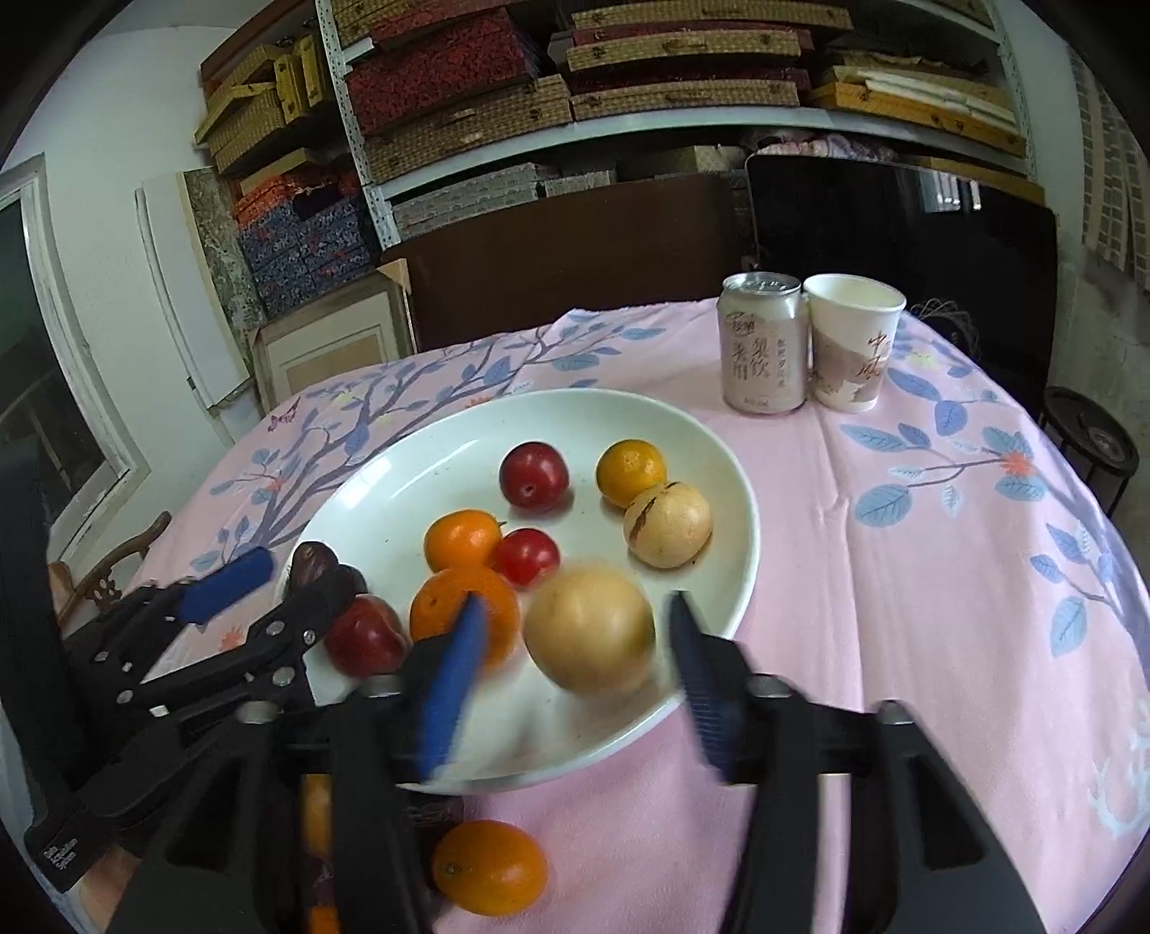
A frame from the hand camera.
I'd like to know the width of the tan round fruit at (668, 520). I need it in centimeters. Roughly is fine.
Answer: About 4cm.
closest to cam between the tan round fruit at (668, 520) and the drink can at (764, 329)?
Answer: The tan round fruit.
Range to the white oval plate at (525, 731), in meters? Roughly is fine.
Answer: About 0.16m.
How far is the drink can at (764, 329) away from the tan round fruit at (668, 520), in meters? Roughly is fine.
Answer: About 0.15m.
